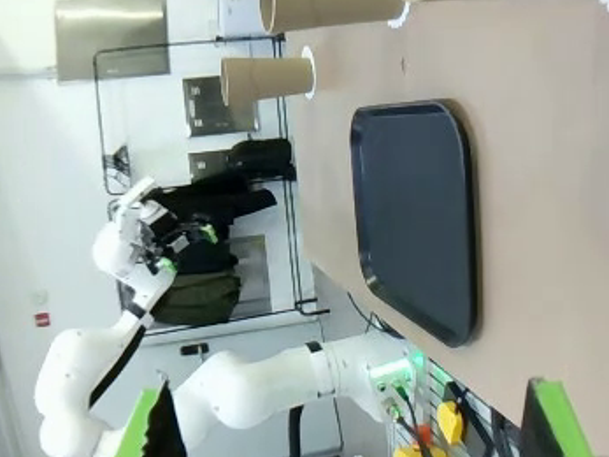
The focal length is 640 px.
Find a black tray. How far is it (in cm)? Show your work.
Pixel: (411, 159)
Opposite edges: (407, 105), (423, 327)
Size in pixels = √((423 - 407)² + (327 - 105)²) = 223 px
Actual size ≈ 26.3 cm
Distance from the camera = focal length × actual size / size in pixels = 640 × 26.3 / 223 = 75.5 cm
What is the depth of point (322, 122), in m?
1.100
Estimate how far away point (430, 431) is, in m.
1.115
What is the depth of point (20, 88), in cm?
408.5
